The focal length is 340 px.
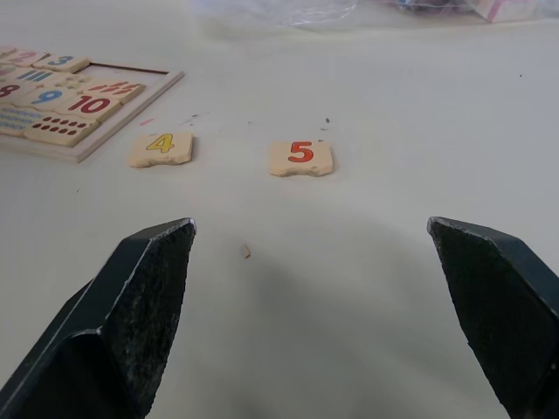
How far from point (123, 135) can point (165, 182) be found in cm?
5.8

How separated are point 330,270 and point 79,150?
163 mm

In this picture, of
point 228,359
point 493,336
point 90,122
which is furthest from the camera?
point 90,122

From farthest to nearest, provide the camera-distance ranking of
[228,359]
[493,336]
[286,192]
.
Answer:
[286,192]
[228,359]
[493,336]

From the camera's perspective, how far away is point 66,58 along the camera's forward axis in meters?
0.293

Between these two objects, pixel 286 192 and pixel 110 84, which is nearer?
pixel 286 192

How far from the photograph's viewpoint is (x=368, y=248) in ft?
0.478

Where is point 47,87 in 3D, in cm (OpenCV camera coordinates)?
(-17.4, -9.2, 25.4)

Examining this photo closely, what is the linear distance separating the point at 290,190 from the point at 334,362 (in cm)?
9.0

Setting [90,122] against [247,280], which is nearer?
[247,280]

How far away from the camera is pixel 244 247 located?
0.148 m

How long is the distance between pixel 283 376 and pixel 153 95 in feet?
0.722

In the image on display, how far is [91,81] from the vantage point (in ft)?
0.860

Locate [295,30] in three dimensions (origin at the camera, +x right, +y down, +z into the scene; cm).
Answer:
(1.7, -18.8, 35.5)

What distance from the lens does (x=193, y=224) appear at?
0.336ft

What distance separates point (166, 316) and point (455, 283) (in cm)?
7.2

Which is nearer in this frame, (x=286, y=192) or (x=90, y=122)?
(x=286, y=192)

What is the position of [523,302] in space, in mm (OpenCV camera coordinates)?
(46, 17, 63)

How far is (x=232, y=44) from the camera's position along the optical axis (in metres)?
0.329

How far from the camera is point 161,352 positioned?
0.074m

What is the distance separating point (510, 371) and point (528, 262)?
22 millimetres

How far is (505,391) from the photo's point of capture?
0.068 meters

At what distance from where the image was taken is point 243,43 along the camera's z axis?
0.332 meters
